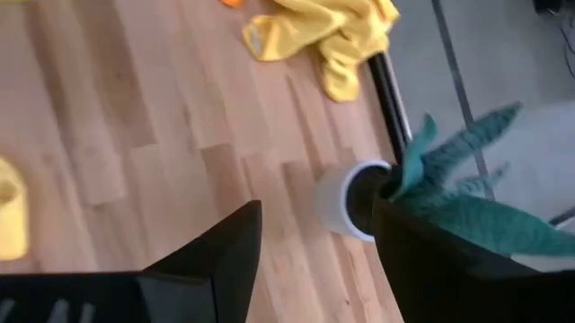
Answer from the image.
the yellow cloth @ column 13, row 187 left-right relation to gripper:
Left.
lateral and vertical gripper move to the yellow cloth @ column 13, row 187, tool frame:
Left: 26.6 cm, down: 5.8 cm.
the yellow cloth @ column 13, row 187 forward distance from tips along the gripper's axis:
14.1 cm.
